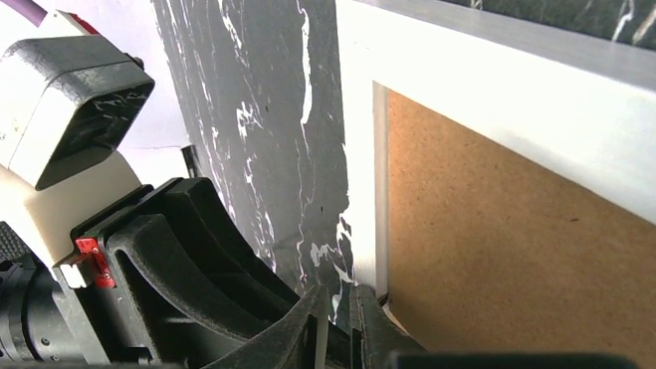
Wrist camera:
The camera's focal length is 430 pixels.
[request] the brown backing board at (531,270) less than 50 mm from the end effector fingertips
[reply] nope
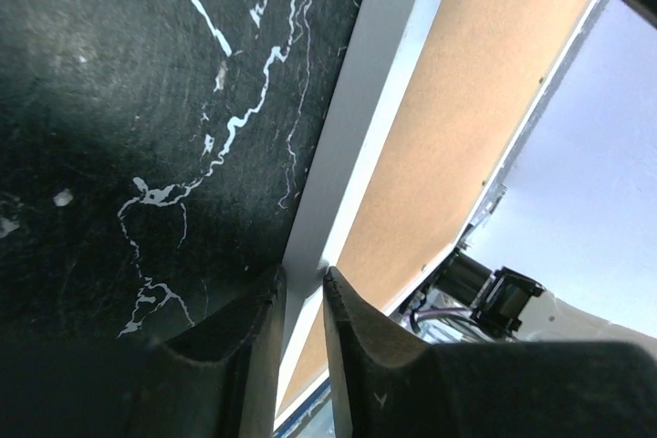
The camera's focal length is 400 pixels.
[request] the brown backing board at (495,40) less than 100 mm from the end effector fingertips
[reply] nope
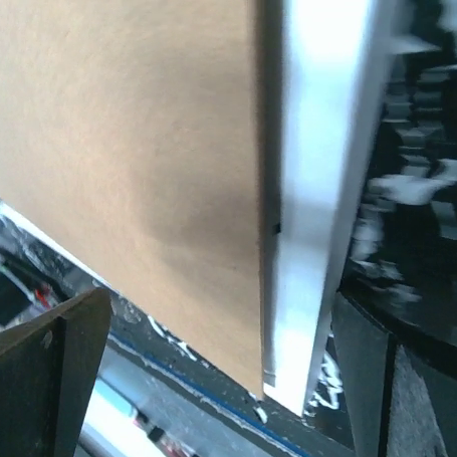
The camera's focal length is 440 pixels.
[request] the brown backing board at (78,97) less than 40 mm from the end effector fingertips
[reply] nope
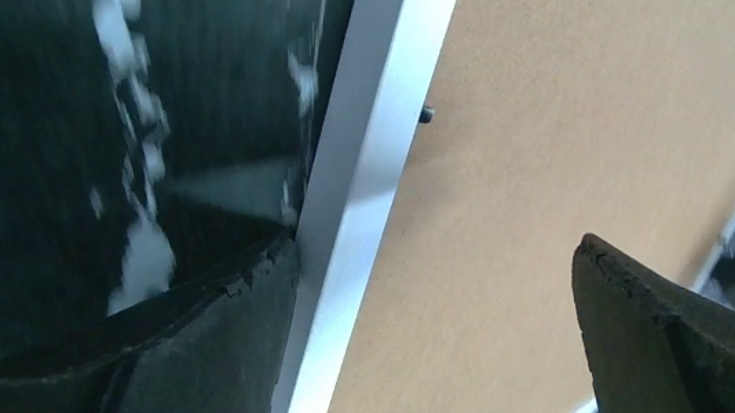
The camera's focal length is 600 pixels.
[request] the brown backing board at (635,47) less than 300 mm from the end effector fingertips
[reply] yep
